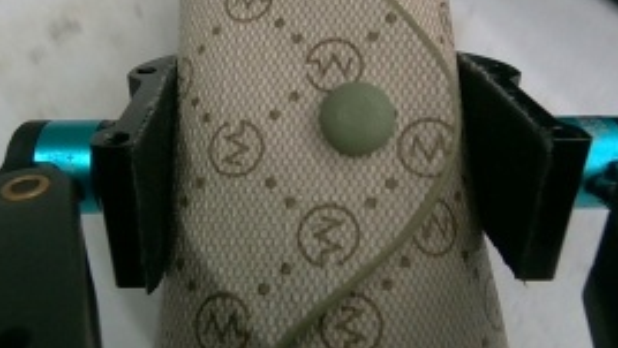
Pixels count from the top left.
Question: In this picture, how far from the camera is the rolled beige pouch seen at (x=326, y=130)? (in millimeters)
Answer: about 81 mm

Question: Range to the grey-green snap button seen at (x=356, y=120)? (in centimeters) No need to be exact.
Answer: about 8 cm

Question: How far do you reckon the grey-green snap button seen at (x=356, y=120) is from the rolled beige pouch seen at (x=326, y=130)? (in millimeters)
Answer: about 5 mm

